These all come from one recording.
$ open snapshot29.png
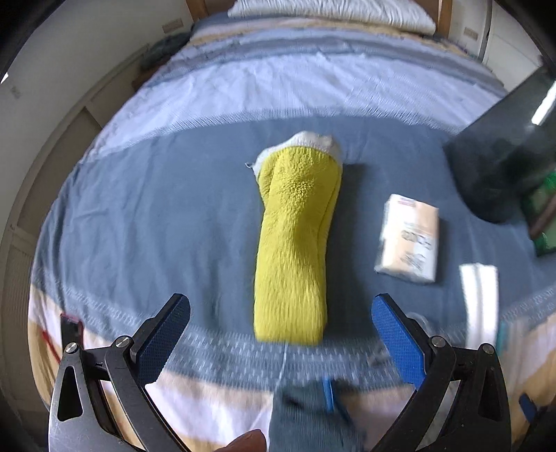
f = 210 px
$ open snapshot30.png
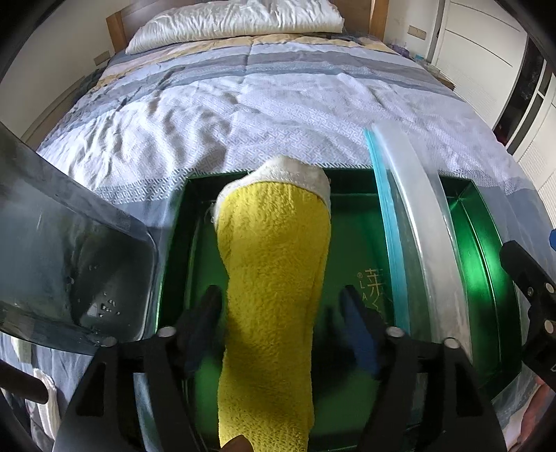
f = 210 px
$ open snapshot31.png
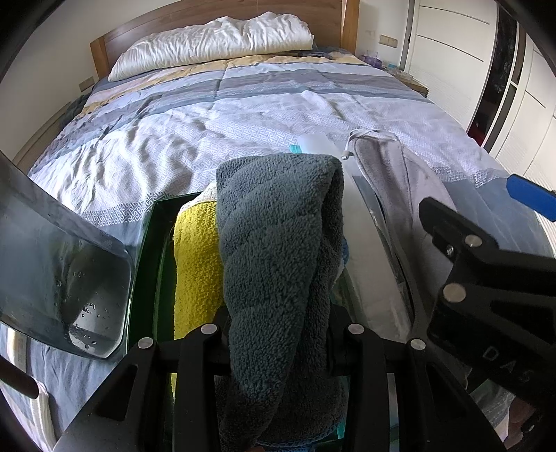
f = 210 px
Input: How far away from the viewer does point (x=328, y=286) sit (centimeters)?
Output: 8.7 centimeters
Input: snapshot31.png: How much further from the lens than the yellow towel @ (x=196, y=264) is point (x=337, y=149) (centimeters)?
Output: 6.5 centimeters
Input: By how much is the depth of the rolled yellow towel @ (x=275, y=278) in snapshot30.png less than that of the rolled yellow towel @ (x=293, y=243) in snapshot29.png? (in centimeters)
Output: 4.7 centimeters
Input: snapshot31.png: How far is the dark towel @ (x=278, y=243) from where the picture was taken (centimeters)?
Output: 7.6 centimeters
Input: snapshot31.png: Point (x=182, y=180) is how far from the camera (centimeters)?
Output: 24.0 centimeters
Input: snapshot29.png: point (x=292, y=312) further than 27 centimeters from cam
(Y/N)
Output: N
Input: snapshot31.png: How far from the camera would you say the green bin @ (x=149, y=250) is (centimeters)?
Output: 16.6 centimeters
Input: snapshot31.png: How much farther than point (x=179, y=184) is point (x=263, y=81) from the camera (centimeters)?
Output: 24.4 centimeters
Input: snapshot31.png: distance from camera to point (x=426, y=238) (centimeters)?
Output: 13.6 centimeters
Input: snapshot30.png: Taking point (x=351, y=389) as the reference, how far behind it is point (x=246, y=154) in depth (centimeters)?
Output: 10.8 centimeters
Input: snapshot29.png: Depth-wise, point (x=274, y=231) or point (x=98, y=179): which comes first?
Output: point (x=274, y=231)
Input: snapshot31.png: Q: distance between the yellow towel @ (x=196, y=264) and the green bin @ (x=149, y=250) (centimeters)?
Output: 7.9 centimeters
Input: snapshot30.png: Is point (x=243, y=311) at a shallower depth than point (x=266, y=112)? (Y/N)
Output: Y
